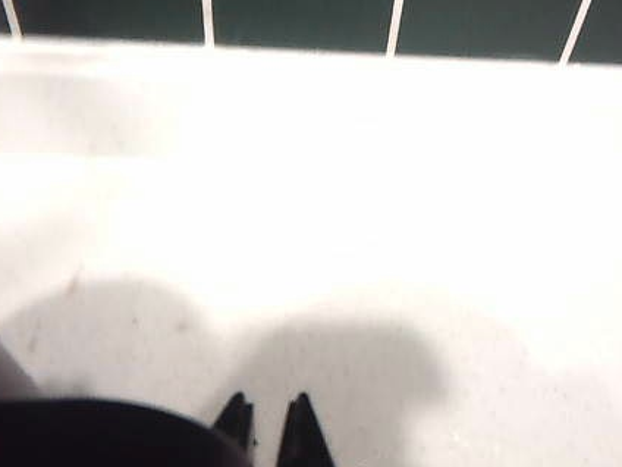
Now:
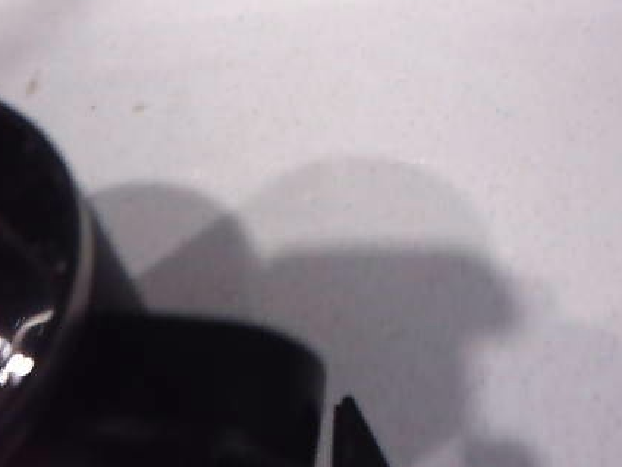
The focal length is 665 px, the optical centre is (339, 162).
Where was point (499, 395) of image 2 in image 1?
out of view
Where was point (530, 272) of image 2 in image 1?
out of view
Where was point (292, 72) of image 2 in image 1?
[347, 292]
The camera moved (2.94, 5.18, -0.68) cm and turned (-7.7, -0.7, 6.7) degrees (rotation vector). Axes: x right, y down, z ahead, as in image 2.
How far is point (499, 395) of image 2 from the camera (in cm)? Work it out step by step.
Match in image 1: out of view, so can't triangulate
Depth by eye ~ 18.8 cm
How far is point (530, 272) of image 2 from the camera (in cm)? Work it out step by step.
Match in image 1: out of view, so can't triangulate
Depth by eye ~ 21.3 cm
